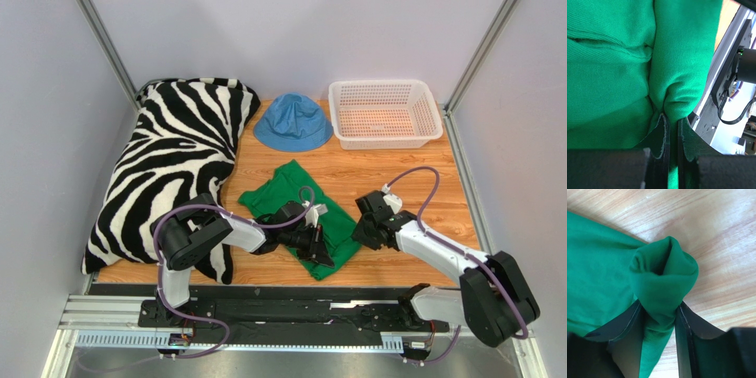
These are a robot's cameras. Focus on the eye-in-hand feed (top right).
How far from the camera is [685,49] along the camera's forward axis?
0.412 feet

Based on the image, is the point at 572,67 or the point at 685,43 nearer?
the point at 572,67

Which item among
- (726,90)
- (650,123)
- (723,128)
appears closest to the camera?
(650,123)

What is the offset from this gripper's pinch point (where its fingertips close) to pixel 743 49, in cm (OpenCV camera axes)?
(13.8, -10.1, 14.9)

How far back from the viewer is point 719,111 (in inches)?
11.90

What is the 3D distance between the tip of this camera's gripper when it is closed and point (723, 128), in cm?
28.5

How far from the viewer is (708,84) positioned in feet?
0.856

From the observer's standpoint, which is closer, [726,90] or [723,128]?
[726,90]

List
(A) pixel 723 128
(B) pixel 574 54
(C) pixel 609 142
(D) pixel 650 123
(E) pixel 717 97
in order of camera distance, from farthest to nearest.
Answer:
(A) pixel 723 128 > (E) pixel 717 97 > (D) pixel 650 123 > (C) pixel 609 142 > (B) pixel 574 54

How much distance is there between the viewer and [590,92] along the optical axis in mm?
105

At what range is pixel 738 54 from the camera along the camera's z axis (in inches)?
11.61

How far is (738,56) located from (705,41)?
196 mm

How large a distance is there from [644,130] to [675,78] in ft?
0.169

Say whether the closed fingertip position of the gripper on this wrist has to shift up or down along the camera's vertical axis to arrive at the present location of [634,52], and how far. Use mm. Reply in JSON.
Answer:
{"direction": "up", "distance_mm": 49}

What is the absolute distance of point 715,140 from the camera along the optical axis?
0.349 m

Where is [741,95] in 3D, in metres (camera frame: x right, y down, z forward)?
(0.238, 0.003, 0.486)

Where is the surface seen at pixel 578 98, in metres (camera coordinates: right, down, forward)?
(-0.046, 0.002, 0.100)

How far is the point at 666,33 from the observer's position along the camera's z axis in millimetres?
125

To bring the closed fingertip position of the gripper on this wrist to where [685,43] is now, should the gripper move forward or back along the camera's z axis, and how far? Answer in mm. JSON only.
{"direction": "back", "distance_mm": 23}

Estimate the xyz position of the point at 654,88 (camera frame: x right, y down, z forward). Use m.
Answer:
(-0.005, -0.005, 0.134)

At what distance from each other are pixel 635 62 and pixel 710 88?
170 mm

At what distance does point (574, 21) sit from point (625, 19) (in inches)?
1.30

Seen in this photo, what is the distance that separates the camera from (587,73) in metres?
0.102

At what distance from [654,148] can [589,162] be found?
0.151ft

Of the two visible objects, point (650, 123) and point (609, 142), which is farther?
point (650, 123)

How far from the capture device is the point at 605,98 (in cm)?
11.3

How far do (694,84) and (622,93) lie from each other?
0.179 feet
